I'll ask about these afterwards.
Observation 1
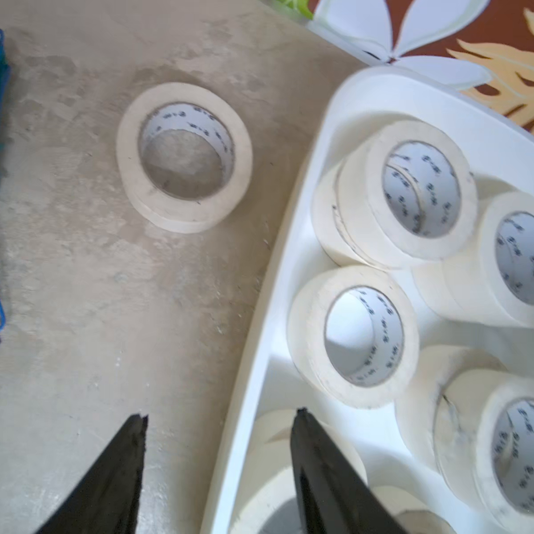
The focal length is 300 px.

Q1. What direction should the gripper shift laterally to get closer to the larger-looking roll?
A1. Right.

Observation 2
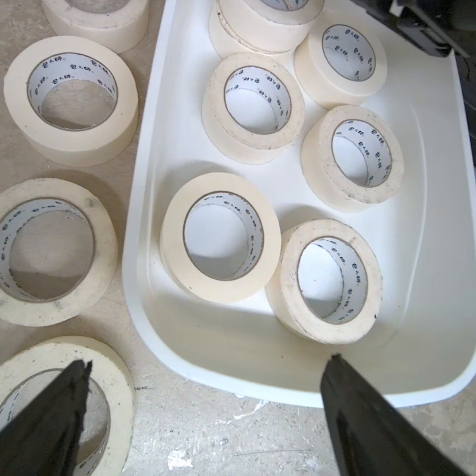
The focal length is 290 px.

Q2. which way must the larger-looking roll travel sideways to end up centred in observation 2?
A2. Right.

